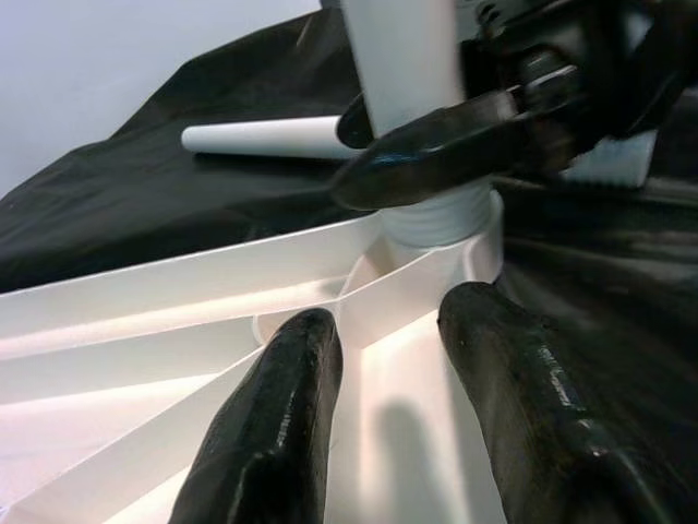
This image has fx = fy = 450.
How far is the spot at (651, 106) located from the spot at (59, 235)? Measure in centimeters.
Approximately 38.3 cm
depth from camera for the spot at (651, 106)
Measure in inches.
Approximately 5.3 in
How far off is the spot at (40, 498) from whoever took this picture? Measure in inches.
Approximately 5.6 in
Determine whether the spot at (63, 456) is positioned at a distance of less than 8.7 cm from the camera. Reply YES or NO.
NO
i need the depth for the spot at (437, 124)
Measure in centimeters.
Approximately 13.6 cm
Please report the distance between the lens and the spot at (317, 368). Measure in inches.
Approximately 3.0 in
